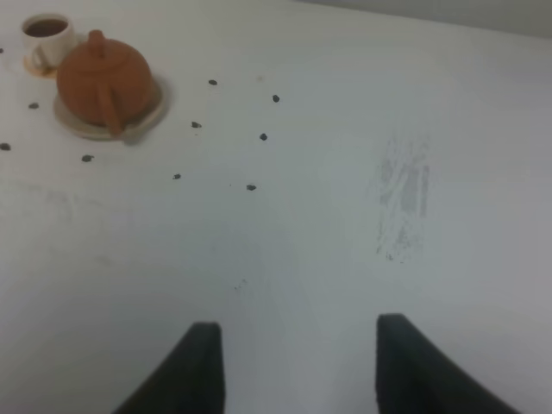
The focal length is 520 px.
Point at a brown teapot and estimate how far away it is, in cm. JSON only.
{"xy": [104, 77], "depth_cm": 47.6}
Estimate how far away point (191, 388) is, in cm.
8.8
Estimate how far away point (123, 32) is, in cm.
62.2
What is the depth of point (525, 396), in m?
0.376
